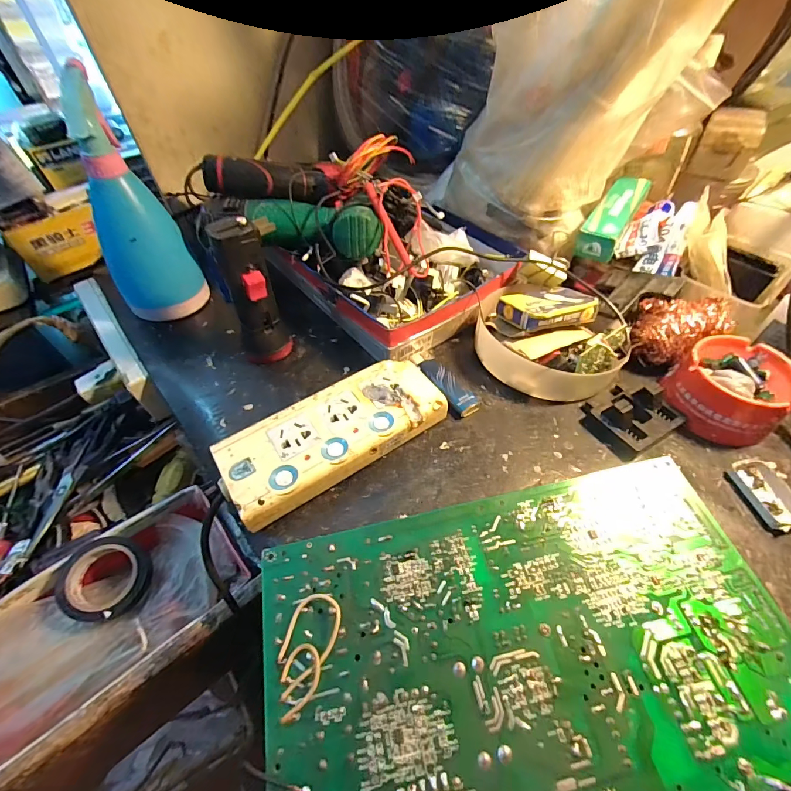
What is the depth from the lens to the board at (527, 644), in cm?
21.8
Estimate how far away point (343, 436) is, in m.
0.294
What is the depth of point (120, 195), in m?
0.332
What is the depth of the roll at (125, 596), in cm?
32.5
